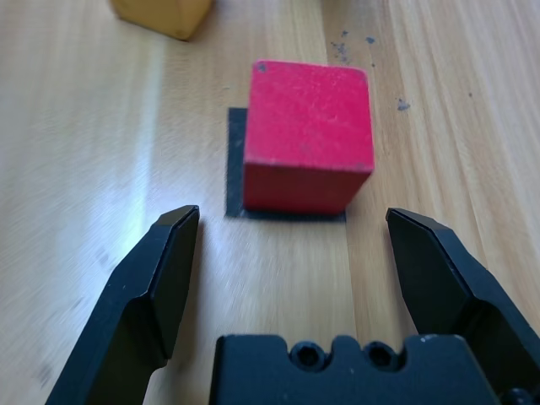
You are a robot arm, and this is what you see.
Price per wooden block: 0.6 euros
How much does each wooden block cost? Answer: Each wooden block costs 0.6 euros.
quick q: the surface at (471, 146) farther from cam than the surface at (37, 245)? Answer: yes
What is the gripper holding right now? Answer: Nothing, its jaws are open and empty
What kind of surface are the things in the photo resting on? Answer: A light wooden surface
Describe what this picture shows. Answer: A red block sits on a dark square on a light wooden surface, with a black gripper's open jaws in front of it and part of a yellow block at the top edge.
